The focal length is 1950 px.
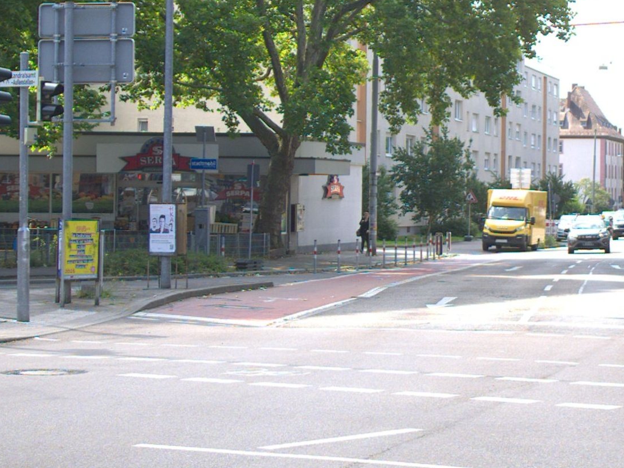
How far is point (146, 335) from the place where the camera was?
2365cm

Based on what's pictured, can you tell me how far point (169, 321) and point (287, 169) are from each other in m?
40.6

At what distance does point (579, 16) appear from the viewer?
60572mm

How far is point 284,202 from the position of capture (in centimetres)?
6616

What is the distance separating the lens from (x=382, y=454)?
11.6 metres

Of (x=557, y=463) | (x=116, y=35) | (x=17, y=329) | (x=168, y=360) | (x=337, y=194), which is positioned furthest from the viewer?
(x=337, y=194)

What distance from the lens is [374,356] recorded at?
20.0 m

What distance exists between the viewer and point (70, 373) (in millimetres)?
17469

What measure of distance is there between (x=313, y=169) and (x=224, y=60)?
13063 millimetres

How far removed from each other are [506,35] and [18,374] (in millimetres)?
43358

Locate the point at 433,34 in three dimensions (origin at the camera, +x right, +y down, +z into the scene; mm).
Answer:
(3566, -5809, 57134)

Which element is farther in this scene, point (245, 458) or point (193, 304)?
point (193, 304)

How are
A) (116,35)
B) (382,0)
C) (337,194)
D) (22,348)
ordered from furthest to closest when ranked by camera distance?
1. (337,194)
2. (382,0)
3. (116,35)
4. (22,348)

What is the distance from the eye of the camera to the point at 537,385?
658 inches

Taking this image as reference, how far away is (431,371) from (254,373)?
167 centimetres

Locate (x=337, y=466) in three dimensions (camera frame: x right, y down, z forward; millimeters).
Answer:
(144, 1322, 11201)

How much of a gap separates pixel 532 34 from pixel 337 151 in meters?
12.7

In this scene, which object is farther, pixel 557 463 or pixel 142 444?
pixel 142 444

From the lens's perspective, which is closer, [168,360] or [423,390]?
[423,390]

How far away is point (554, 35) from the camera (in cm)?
6164

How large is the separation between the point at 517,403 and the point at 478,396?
63 centimetres

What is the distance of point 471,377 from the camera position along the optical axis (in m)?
17.3

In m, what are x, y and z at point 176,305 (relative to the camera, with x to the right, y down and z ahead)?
(-2.02, 1.07, 29.33)
